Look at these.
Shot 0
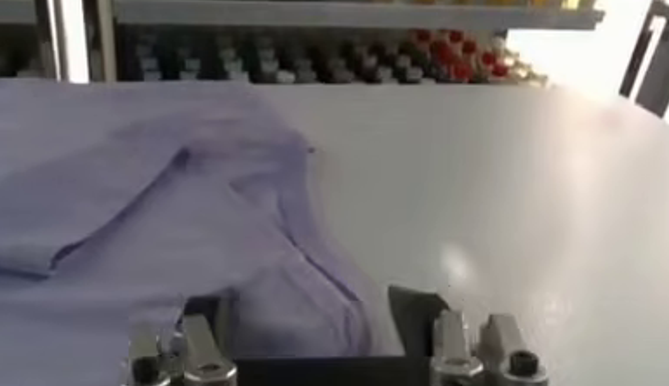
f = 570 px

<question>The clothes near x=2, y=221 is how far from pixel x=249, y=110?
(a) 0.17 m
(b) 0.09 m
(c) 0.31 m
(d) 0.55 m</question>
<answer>a</answer>
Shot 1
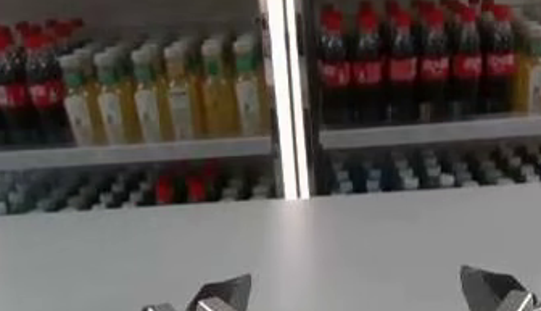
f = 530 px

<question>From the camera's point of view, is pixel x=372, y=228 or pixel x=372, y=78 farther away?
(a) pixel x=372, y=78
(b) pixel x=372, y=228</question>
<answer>a</answer>
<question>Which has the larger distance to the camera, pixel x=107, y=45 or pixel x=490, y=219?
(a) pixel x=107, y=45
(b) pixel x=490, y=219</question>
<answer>a</answer>
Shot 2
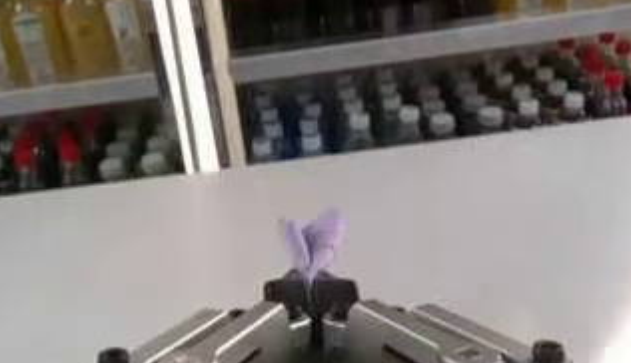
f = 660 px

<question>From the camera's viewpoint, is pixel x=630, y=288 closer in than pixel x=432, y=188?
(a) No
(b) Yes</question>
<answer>b</answer>
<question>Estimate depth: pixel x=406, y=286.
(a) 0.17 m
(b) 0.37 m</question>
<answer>b</answer>
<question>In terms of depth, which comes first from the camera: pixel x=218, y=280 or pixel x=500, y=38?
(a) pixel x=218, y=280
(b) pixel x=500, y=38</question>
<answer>a</answer>
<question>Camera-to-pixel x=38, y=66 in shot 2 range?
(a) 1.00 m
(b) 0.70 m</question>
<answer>a</answer>
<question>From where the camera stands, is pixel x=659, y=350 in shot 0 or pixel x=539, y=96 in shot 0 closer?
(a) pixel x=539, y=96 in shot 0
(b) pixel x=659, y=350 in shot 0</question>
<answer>b</answer>
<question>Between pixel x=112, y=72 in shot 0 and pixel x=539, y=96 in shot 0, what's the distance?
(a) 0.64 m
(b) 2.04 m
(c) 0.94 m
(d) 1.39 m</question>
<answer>a</answer>
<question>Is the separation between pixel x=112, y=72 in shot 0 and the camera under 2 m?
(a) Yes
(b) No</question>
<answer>a</answer>
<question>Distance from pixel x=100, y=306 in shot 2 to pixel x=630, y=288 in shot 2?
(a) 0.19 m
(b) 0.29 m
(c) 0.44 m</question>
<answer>b</answer>
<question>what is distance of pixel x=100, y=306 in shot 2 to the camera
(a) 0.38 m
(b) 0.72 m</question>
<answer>a</answer>
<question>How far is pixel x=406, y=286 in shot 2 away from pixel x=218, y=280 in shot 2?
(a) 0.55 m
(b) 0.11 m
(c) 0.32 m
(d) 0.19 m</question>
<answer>b</answer>
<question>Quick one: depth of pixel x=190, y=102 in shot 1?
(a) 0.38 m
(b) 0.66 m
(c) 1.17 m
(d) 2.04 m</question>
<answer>c</answer>
